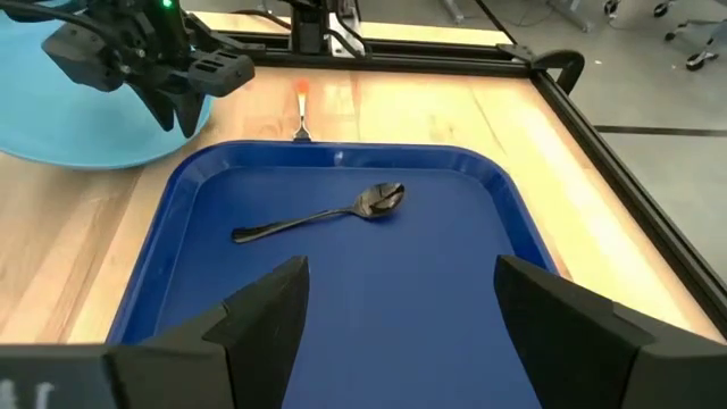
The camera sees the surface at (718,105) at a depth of 2340 mm.
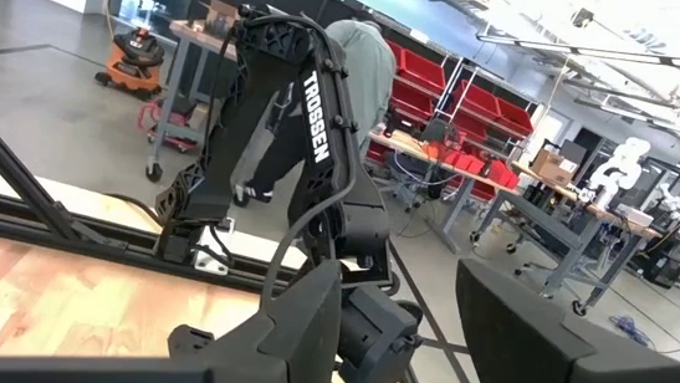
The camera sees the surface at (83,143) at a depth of 2673 mm.
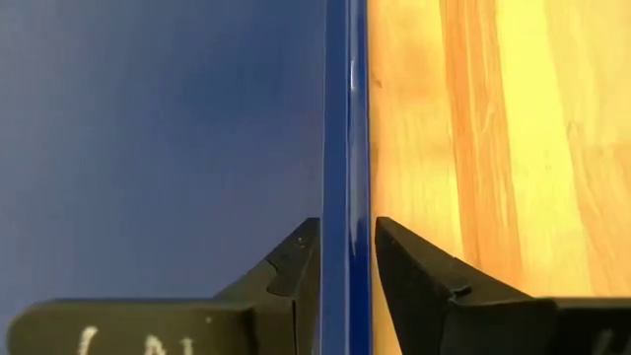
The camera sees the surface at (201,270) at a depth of 150 mm.
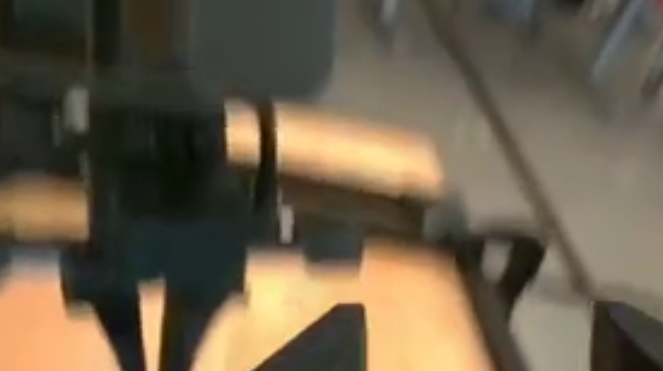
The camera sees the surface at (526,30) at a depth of 4012 mm.
